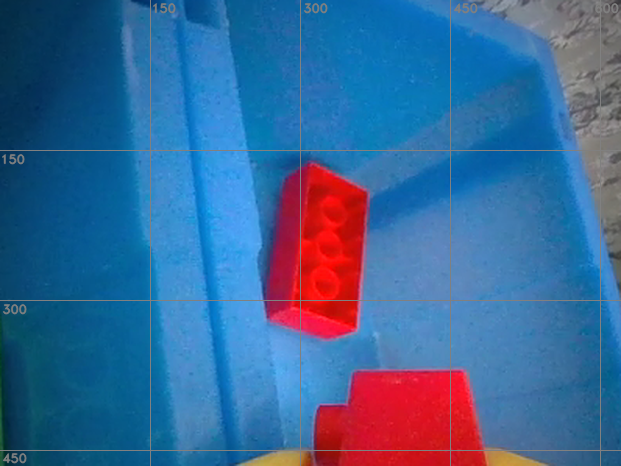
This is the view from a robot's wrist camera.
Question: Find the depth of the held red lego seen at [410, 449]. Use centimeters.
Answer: 7.7 centimeters

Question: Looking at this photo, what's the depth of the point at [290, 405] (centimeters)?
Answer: 23.4 centimeters

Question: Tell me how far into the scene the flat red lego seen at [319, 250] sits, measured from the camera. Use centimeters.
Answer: 23.8 centimeters

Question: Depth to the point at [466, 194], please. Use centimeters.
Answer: 23.9 centimeters

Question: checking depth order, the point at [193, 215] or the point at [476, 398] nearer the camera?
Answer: the point at [193, 215]

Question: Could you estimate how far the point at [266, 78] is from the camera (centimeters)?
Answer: 19.1 centimeters

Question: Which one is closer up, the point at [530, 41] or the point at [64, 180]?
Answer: the point at [64, 180]

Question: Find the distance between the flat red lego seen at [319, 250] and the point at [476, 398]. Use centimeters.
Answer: 8.4 centimeters

